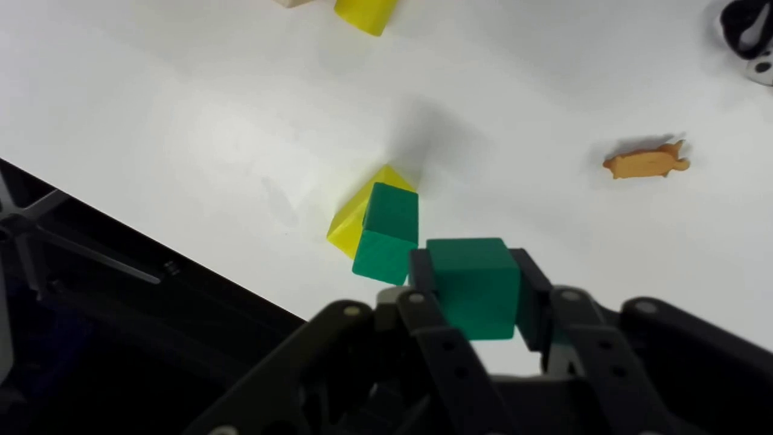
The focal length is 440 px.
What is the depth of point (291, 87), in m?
0.282
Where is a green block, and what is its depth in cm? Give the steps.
Location: (473, 263)
Edge pixels: (473, 238), (475, 339)
Span in the image = √((475 - 473)² + (339 - 238)²) = 101 px
Actual span ≈ 3.8 cm
Distance from the camera = focal length × actual span / span in the image = 440 × 3.8 / 101 = 16.6 cm
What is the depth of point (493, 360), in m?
0.387
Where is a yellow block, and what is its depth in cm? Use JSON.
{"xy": [345, 231], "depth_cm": 29.6}
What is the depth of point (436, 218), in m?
0.322
